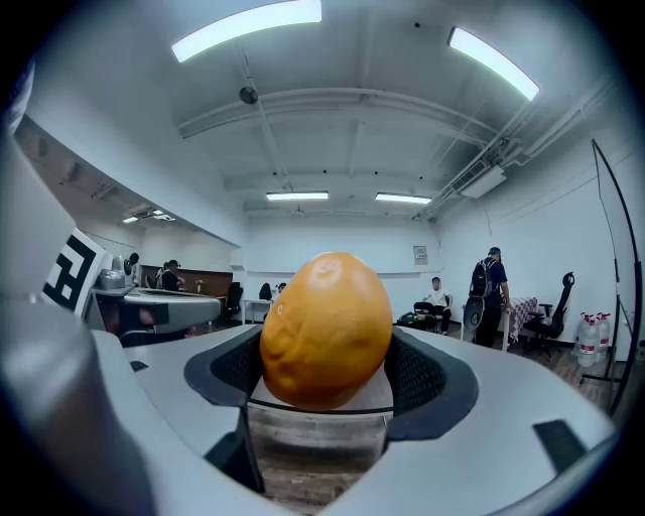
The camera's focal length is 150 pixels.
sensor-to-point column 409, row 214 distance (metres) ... 4.3
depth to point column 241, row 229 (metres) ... 4.4
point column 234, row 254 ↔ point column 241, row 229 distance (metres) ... 0.8
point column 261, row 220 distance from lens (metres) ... 4.8
